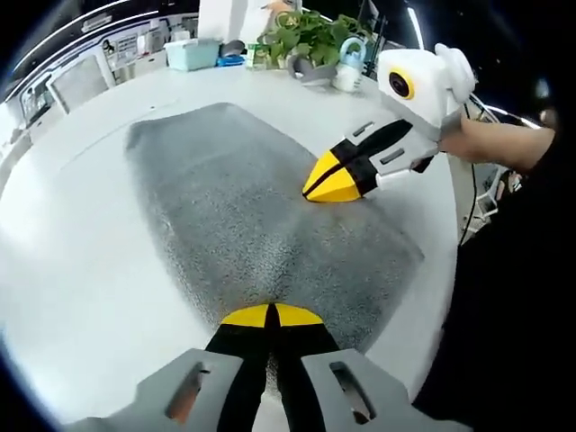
depth of the pale watering can at <349, 63>
Round it. Say it as you would aloud.
Answer:
forty-three centimetres
depth of the grey towel at <234, 198>
Round it. Say it as you would aloud.
Answer:
seventeen centimetres
depth of the point at <382, 155>
Round it. Say it as you would aloud.
Answer:
fourteen centimetres
